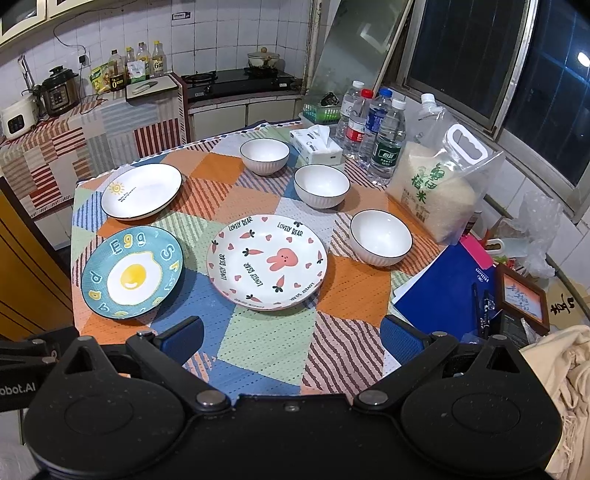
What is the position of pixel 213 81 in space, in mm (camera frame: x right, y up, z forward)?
(-459, 1017, 1325)

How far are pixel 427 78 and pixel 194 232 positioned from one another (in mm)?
1056

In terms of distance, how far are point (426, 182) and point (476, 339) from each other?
32.1cm

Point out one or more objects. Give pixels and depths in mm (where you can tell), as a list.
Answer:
- tablecloth (266, 343): 384 mm
- water bottles (387, 142)

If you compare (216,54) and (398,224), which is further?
(216,54)

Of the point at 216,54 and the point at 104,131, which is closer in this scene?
the point at 104,131

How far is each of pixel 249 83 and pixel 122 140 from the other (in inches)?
31.13

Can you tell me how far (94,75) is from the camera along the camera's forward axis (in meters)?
1.04

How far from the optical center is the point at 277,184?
62.7 cm

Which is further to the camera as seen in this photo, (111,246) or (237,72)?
(237,72)

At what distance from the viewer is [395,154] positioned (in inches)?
23.12

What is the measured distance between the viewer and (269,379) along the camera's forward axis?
350 millimetres

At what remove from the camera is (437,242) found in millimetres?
543

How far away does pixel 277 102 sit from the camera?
4.905ft

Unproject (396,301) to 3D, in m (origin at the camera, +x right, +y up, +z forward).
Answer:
(0.180, -0.078, 0.445)

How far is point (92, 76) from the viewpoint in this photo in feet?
3.41

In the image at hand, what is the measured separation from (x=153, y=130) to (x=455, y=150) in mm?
1384

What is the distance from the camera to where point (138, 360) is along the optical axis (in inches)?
2.89
